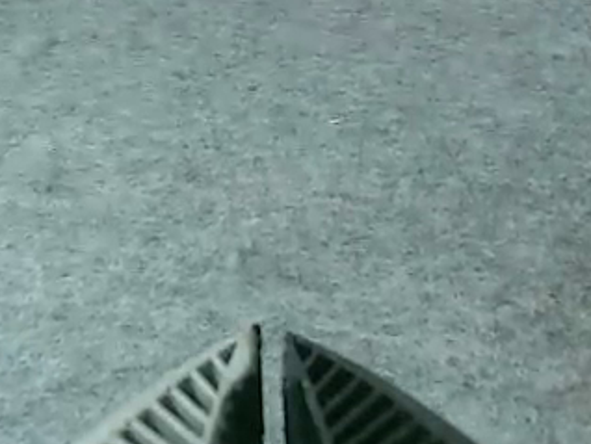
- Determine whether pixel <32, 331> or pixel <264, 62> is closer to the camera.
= pixel <32, 331>
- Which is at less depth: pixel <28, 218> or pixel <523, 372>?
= pixel <523, 372>
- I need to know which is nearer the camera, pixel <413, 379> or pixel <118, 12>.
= pixel <413, 379>
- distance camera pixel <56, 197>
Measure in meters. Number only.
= 0.302
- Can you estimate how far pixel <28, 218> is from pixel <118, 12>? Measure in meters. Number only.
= 0.144
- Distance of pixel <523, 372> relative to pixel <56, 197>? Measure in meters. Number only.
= 0.170
